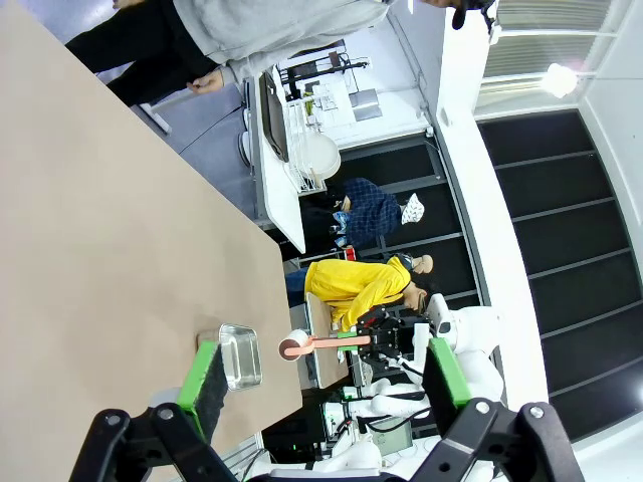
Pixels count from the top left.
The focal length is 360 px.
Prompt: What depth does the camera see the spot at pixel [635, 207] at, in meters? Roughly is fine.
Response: 3.61 meters.

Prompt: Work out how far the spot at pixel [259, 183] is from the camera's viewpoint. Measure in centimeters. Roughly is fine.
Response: 146 centimeters.

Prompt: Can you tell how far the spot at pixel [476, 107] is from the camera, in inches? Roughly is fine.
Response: 198 inches.

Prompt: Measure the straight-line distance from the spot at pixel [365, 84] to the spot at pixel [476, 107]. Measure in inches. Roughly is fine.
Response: 76 inches.

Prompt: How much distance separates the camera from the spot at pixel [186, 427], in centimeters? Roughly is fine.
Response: 9 centimeters.

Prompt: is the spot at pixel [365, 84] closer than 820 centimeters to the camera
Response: Yes.

